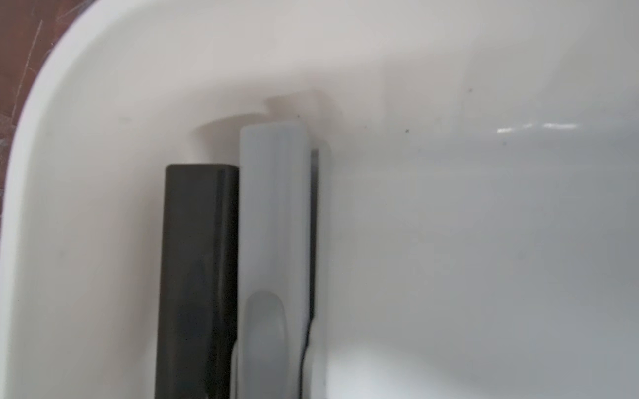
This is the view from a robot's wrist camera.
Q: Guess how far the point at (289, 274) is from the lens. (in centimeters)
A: about 9.7 centimeters
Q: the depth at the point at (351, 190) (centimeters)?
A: about 12.9 centimeters
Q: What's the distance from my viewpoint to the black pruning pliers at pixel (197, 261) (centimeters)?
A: about 10.1 centimeters
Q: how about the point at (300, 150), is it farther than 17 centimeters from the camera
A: no
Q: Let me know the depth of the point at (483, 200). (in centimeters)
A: about 12.2 centimeters
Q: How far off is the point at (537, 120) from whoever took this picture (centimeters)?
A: about 12.0 centimeters
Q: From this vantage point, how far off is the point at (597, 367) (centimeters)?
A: about 11.2 centimeters
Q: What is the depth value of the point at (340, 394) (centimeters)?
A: about 12.2 centimeters
